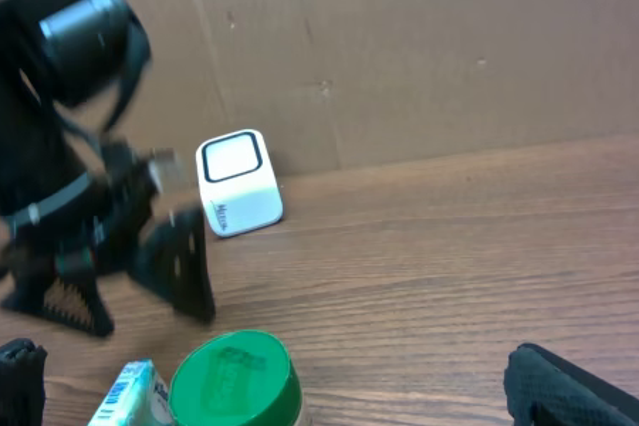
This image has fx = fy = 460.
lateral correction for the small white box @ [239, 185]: 6 centimeters left
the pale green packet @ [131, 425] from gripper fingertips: 23 centimeters
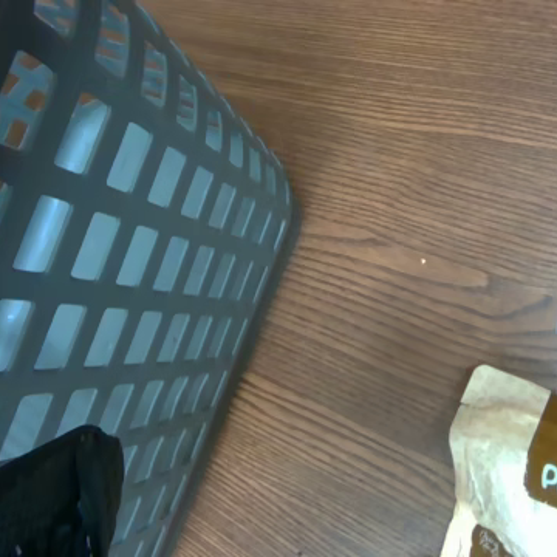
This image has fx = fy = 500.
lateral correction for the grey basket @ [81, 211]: 10 centimeters left
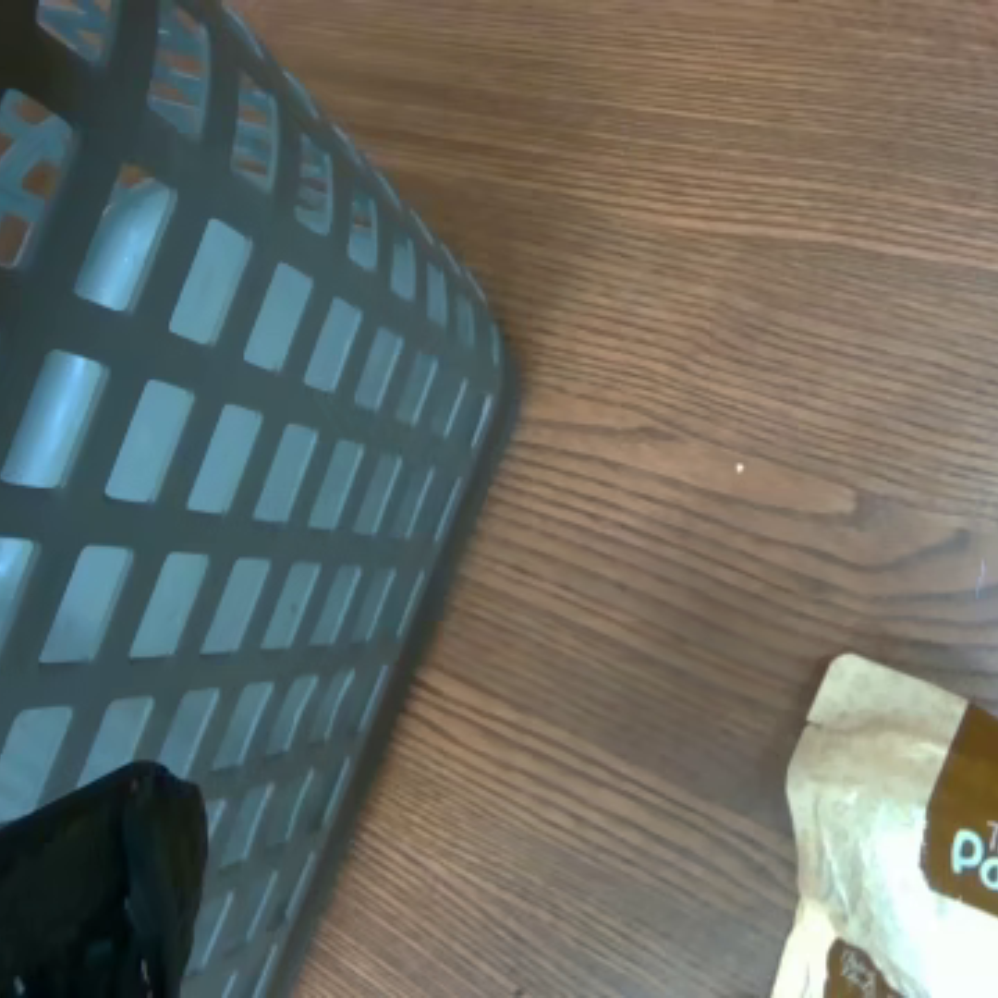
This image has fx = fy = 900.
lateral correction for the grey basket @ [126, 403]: 10 centimeters left
